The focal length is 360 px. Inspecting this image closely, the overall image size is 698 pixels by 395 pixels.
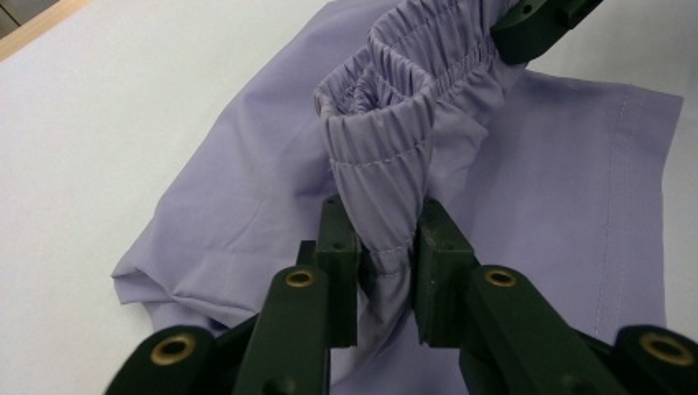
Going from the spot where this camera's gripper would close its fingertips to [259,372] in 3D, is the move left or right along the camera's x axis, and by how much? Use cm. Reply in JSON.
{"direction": "left", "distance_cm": 2.2}

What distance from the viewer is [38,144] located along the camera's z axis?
9.28 inches

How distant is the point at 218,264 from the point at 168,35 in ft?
0.780

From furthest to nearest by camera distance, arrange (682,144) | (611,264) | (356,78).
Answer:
(682,144)
(611,264)
(356,78)

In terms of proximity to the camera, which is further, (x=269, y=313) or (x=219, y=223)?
(x=219, y=223)

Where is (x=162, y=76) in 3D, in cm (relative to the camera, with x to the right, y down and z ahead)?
(-13.6, -8.9, 26.0)

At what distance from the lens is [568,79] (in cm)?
19.4

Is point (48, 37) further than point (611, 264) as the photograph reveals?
Yes

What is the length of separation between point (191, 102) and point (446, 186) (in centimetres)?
18.8

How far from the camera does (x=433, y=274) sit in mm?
77

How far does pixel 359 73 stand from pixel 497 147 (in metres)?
0.113

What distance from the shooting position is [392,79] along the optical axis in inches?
3.65

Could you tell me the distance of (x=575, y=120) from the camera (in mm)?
182

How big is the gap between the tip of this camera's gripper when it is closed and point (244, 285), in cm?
5.9

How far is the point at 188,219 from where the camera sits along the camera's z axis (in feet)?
0.521

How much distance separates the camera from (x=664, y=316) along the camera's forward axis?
0.434 feet

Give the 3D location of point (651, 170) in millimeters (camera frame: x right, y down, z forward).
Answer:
(141, -13, 165)

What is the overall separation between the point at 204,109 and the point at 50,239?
0.113m

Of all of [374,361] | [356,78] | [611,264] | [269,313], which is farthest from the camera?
[611,264]

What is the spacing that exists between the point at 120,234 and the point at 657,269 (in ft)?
0.813

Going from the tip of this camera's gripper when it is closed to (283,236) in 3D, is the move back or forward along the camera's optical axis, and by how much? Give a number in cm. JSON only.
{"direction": "forward", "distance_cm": 3.8}

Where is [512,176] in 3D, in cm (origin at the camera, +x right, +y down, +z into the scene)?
(8.0, -1.0, 17.3)

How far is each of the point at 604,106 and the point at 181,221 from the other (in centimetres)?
21.5

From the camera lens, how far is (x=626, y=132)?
17.4cm

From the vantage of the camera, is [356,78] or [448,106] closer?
[356,78]

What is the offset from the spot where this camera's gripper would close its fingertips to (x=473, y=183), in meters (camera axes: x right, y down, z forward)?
(0.052, -0.015, 0.061)

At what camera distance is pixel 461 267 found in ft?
0.252
